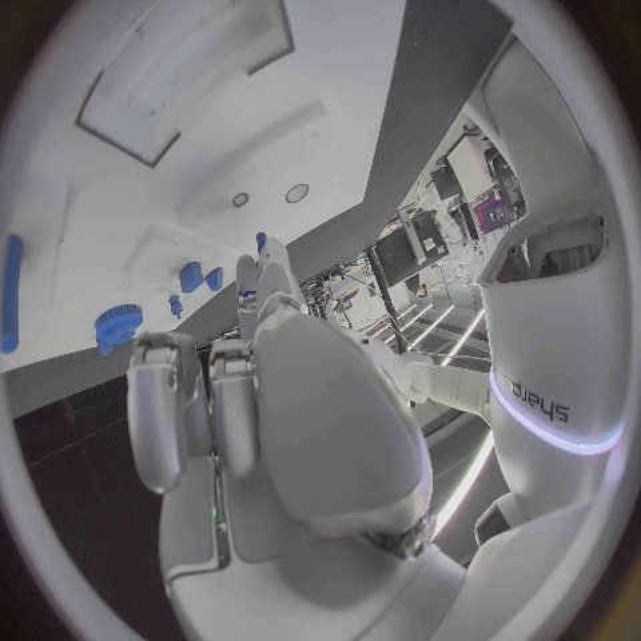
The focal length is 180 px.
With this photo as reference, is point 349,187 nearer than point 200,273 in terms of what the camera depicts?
No

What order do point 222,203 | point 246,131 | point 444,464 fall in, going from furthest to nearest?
point 444,464 → point 222,203 → point 246,131

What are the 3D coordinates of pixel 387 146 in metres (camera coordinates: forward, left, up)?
(0.139, -0.074, 0.140)

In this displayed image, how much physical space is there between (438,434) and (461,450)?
51.9 cm

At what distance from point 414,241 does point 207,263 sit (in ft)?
4.28

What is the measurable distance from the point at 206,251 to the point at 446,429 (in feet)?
12.77

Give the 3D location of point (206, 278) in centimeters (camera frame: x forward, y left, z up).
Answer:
(18.8, 12.8, 4.0)

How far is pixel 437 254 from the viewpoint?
1.14 meters

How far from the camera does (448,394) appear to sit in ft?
1.25

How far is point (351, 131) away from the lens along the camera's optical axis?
10.6 centimetres

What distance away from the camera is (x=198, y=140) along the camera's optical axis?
0.06 m

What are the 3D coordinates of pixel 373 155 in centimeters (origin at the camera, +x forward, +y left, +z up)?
(14.6, -5.9, 13.2)

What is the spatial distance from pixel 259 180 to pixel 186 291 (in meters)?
0.11

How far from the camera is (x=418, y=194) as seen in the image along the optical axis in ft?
3.44

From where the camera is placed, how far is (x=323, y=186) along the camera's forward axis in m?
0.16

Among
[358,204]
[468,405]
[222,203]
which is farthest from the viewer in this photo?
[468,405]

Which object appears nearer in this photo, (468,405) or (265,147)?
(265,147)

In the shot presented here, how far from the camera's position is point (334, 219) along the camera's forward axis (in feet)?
0.83

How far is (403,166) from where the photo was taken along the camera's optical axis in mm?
185

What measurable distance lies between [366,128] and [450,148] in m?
2.25

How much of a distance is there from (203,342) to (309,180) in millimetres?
756

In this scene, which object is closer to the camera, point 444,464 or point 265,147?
point 265,147

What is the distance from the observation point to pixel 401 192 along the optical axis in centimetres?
26.4
